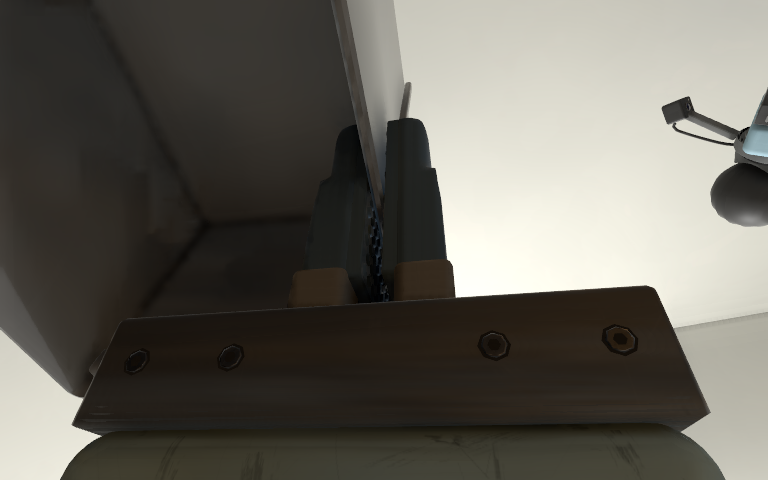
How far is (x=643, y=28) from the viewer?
1357mm

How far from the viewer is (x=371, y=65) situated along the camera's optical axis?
9.8 cm

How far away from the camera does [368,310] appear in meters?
0.069

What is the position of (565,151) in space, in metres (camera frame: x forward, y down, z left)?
(1.627, -0.354, -0.727)

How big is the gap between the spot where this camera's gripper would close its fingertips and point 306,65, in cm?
10.2

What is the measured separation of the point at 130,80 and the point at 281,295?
0.137m

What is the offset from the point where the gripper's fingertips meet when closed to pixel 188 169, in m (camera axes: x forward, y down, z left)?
(0.112, -0.020, 0.118)

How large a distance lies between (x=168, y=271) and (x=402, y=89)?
16.3 centimetres

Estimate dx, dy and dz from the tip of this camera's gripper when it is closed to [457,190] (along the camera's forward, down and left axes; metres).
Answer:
(1.571, -0.185, -0.306)

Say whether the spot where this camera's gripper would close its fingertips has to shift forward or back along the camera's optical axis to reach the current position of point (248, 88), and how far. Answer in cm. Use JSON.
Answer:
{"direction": "forward", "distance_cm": 7.9}

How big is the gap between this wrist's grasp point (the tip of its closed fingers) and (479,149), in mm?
1542

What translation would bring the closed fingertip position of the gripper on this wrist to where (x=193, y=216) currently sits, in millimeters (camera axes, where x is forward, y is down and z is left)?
(125, 7, 122)

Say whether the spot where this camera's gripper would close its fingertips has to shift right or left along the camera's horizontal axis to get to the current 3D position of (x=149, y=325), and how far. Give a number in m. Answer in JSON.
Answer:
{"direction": "left", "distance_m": 0.046}

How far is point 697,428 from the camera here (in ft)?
6.616

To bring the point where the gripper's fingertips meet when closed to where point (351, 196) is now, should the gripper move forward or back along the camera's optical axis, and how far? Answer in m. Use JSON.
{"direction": "back", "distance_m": 0.033}

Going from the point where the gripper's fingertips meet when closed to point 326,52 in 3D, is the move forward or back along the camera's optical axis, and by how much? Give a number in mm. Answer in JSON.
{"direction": "forward", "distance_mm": 65}

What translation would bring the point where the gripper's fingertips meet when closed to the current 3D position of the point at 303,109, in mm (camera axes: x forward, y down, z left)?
(83, -46, 44)

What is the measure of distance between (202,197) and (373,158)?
194 mm

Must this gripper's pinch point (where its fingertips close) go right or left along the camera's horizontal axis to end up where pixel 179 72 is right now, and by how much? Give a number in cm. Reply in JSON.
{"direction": "left", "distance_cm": 10.6}

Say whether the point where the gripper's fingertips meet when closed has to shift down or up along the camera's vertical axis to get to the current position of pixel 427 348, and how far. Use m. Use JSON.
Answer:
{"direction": "down", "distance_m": 0.039}
